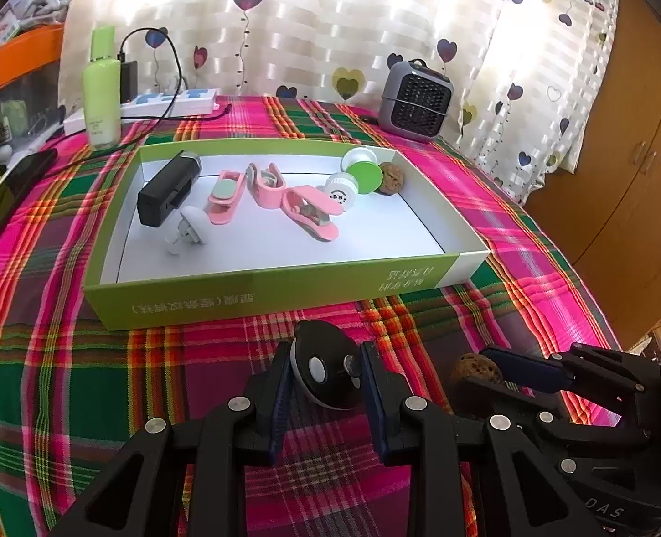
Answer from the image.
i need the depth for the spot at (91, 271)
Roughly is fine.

0.09 meters

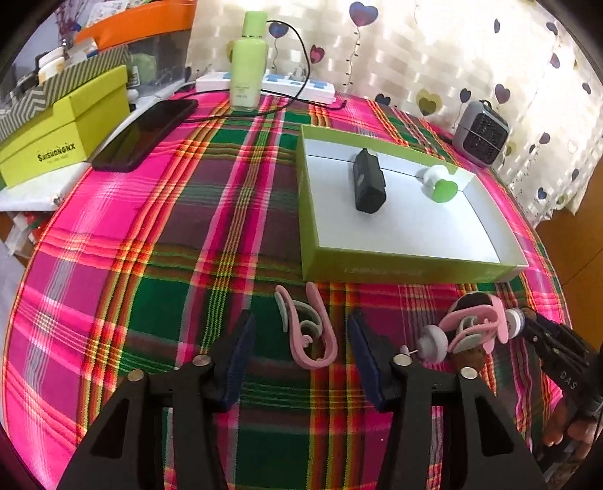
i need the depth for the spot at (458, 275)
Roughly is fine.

0.15 meters

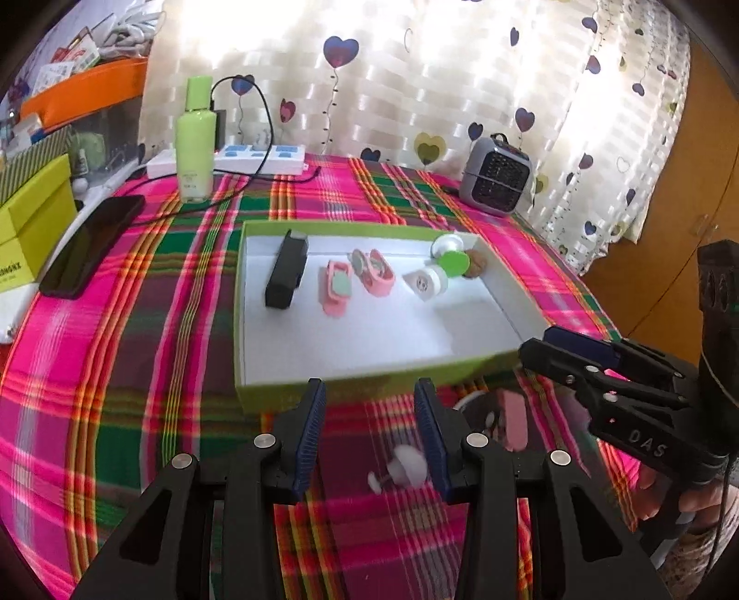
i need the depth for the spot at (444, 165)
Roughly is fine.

0.55 meters

